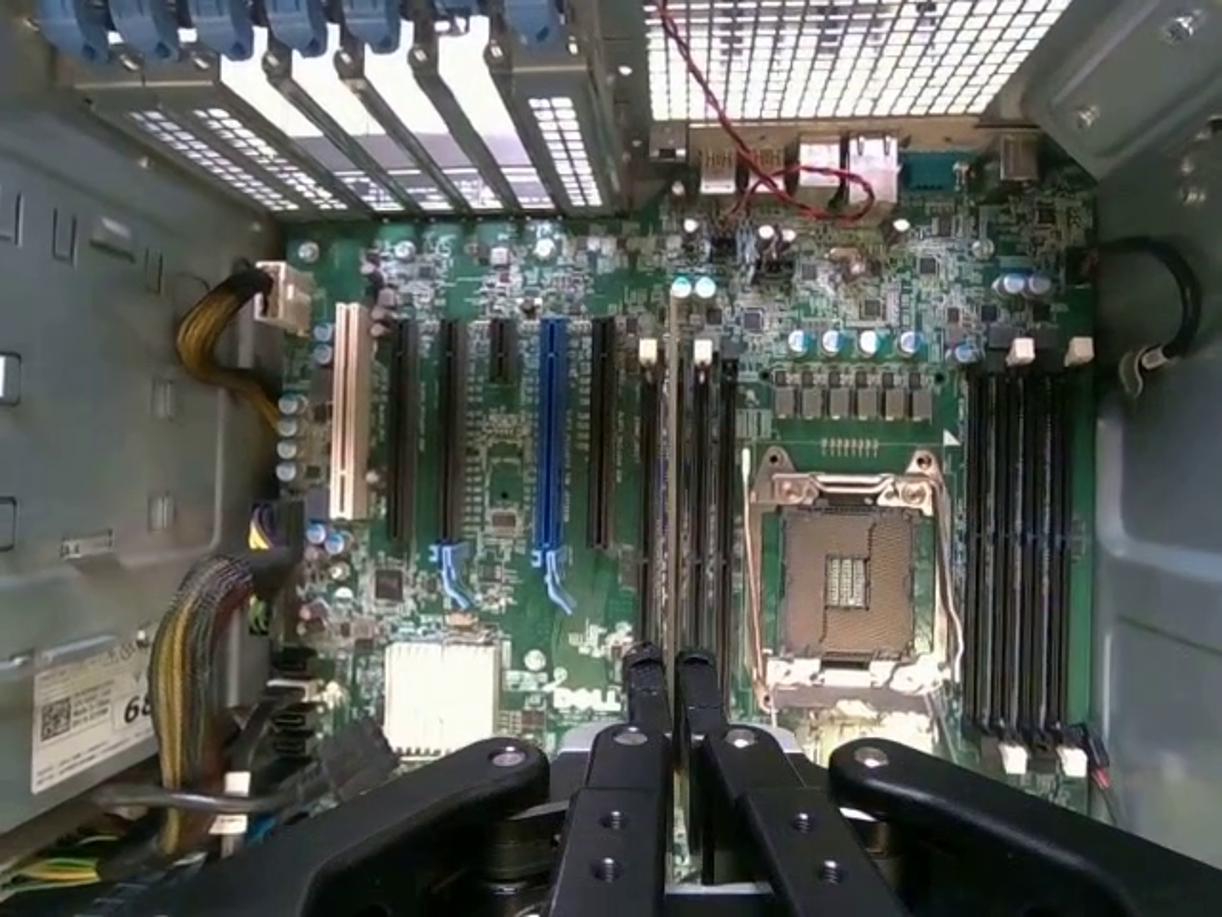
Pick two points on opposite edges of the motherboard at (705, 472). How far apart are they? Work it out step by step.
Real size ≈ 31.8 cm
Edge pixels: (279, 462), (1090, 481)
Size in the image = √((1090 − 279)² + (481 − 462)²) = 811 px
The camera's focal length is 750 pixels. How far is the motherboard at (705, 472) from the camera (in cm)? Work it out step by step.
Distance from the camera = focal length × real size / size in the image = 750 × 31.8 / 811 = 29.4 cm
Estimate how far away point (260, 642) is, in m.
0.31
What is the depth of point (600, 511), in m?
0.29
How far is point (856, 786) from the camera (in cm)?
9.9
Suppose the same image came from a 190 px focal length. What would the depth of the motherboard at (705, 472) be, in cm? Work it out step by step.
Distance from the camera = focal length × real size / size in the image = 190 × 31.8 / 811 = 7.5 cm
